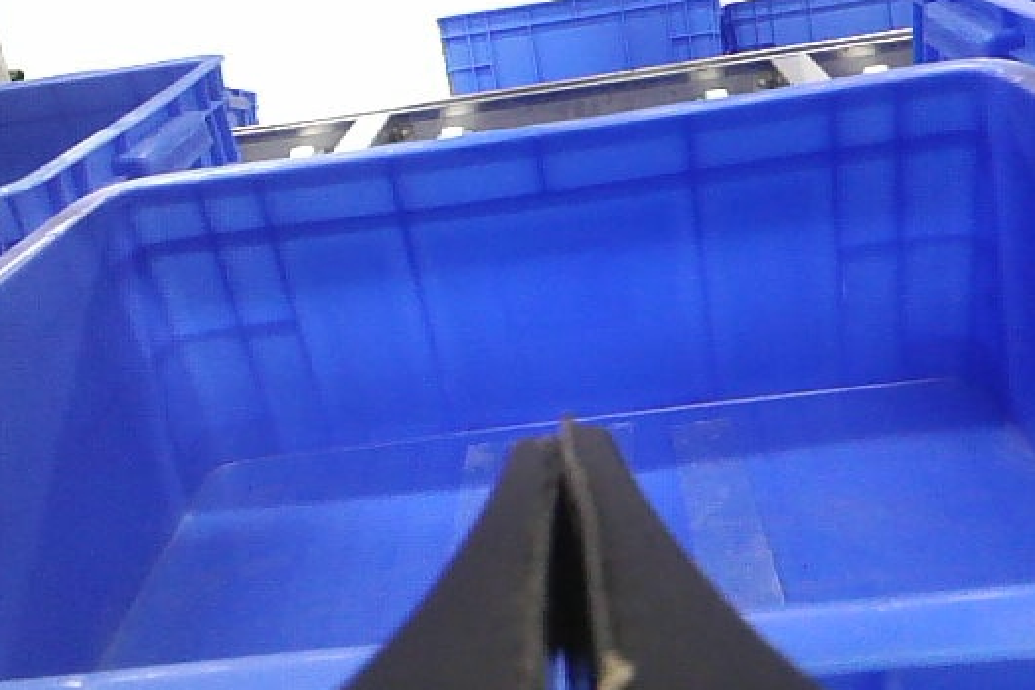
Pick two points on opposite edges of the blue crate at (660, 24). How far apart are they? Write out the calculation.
True size ≈ 40.3 cm
Opposite edges: (446, 56), (719, 15)
Size in the image = √((719 − 446)² + (56 − 15)²) = 276 px
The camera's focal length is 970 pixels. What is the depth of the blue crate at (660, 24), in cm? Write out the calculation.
Distance = focal length × true size ÷ size in the image = 970 × 40.3 ÷ 276 = 141.6 cm
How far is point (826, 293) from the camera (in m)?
0.466
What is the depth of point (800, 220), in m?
0.451
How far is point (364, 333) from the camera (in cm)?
48.1
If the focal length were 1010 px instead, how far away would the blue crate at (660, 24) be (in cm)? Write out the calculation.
Distance = focal length × true size ÷ size in the image = 1010 × 40.3 ÷ 276 = 147.5 cm
